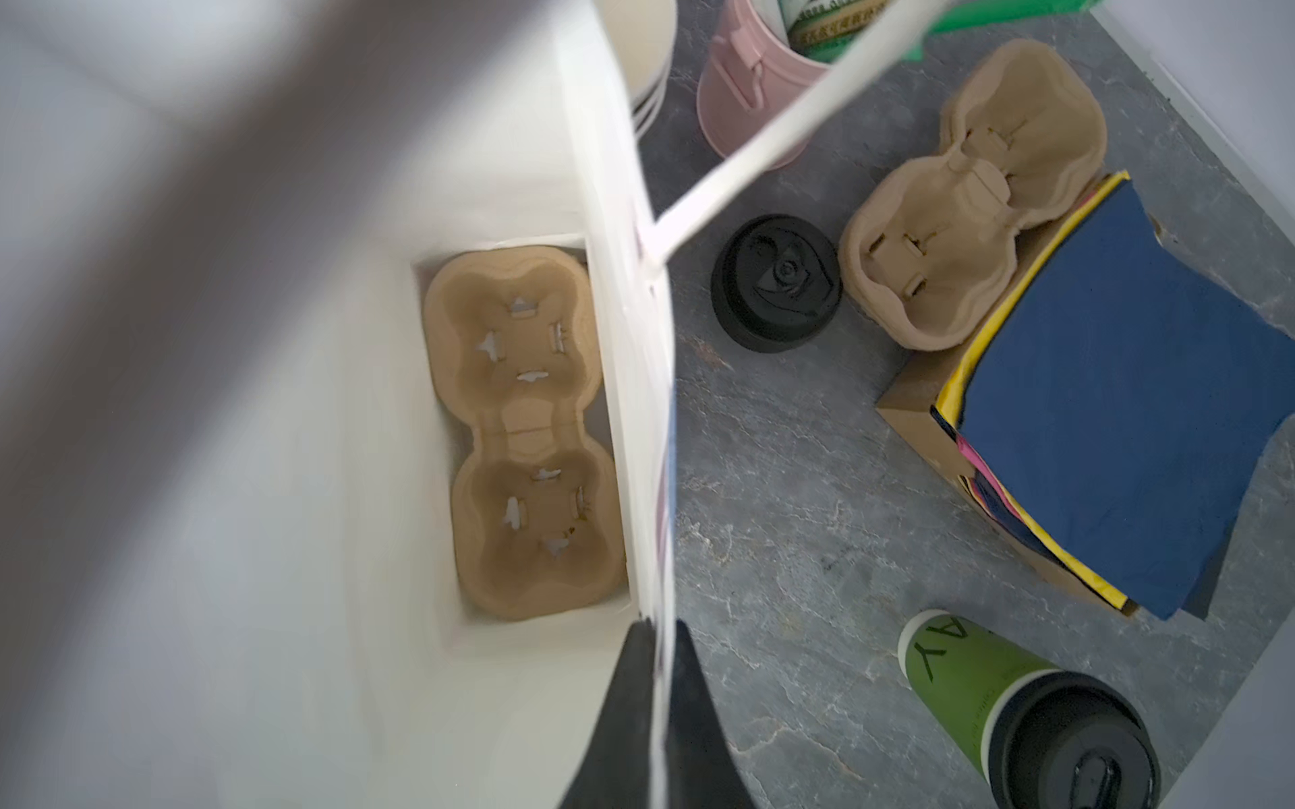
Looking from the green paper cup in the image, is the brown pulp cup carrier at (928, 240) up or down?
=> Up
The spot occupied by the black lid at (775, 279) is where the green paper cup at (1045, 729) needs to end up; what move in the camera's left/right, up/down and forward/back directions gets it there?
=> Left: 0.127 m, up: 0.239 m, forward: 0.063 m
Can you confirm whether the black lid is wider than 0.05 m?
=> Yes
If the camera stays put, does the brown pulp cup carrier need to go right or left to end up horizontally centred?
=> Left
